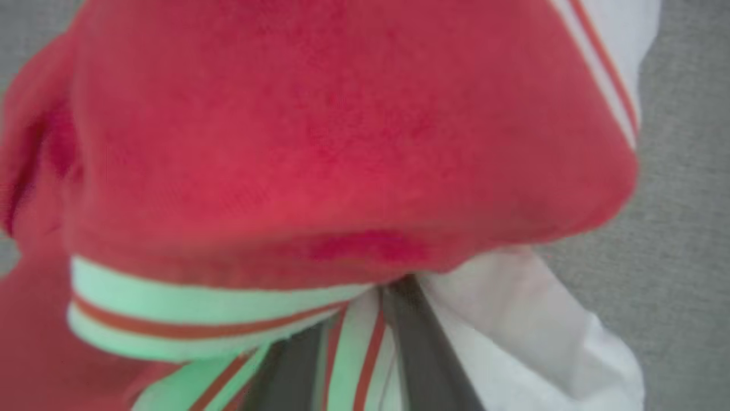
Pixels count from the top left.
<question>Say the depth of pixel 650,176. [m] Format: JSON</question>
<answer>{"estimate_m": 0.083}</answer>
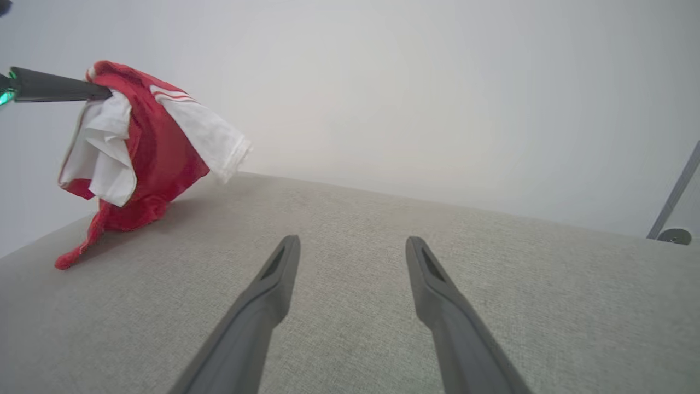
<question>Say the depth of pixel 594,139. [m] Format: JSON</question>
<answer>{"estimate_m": 0.404}</answer>
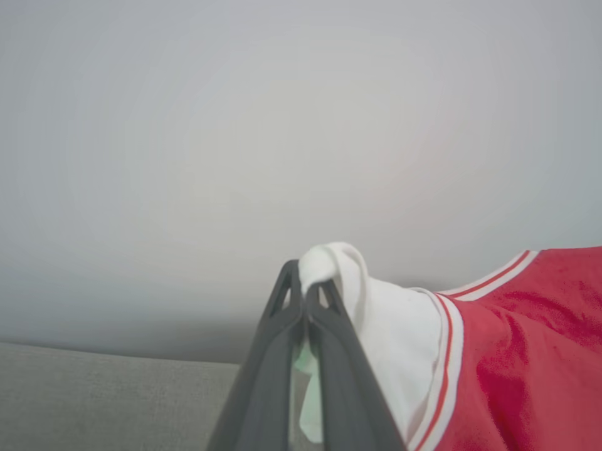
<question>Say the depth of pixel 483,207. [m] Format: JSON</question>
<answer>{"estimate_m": 0.363}</answer>
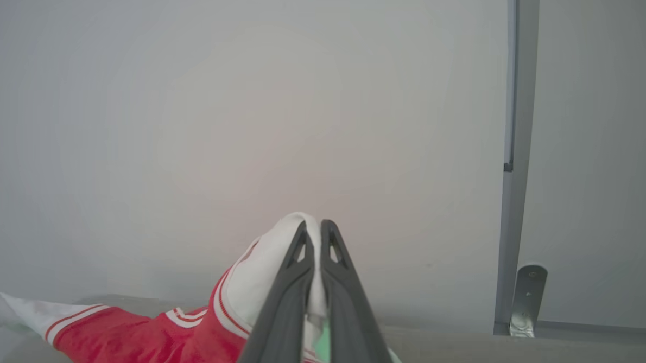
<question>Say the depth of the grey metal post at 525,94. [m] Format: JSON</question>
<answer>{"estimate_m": 0.331}</answer>
